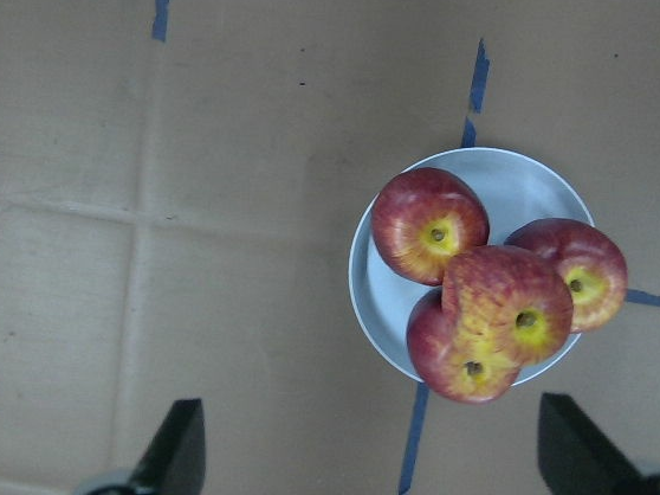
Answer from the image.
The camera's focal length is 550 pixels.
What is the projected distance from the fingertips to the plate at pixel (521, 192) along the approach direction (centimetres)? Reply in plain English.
That'd be 24.8 cm.

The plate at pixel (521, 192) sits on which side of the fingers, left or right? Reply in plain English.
Right.

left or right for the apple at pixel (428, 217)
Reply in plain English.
The answer is right.

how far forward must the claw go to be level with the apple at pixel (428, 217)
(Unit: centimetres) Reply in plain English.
18.5 cm forward.

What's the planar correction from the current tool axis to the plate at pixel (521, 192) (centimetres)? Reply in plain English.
Shift 12.9 cm right and 4.9 cm up.

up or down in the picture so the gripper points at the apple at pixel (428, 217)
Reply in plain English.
Camera frame says up.

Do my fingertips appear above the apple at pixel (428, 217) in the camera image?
No.

